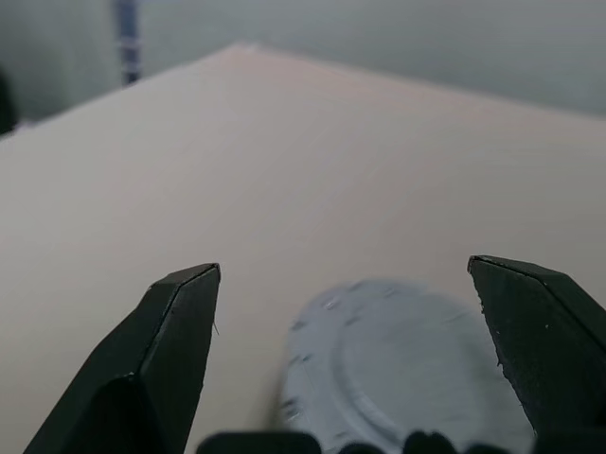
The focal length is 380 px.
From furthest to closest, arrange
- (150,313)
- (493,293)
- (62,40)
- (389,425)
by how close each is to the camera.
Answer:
1. (62,40)
2. (389,425)
3. (493,293)
4. (150,313)

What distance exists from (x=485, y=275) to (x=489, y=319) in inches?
0.44

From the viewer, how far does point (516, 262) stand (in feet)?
0.30

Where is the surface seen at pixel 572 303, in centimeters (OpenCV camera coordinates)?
(5.0, 1.4, 6.9)

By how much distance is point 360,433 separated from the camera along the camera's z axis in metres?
0.11

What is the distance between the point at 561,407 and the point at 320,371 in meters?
0.07

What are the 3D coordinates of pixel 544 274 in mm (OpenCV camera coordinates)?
(50, 9, 78)

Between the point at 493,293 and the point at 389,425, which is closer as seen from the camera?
the point at 493,293

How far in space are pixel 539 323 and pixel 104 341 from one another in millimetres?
83

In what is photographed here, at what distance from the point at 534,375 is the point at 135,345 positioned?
0.08 meters

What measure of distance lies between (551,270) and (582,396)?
0.03 metres

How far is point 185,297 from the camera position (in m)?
0.08

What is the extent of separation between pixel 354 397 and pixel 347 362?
0.041ft

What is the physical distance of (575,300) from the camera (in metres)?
0.07

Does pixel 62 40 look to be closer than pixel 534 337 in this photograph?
No

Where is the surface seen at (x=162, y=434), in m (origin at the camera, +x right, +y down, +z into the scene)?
(-0.023, 0.034, 0.061)

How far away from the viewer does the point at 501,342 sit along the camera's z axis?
0.09 meters

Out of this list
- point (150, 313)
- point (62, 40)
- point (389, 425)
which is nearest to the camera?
point (150, 313)

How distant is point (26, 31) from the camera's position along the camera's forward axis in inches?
34.87

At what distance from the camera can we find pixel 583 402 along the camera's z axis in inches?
2.49

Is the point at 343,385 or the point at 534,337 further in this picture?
the point at 343,385

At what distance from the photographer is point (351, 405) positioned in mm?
119

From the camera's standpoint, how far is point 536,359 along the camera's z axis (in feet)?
0.25
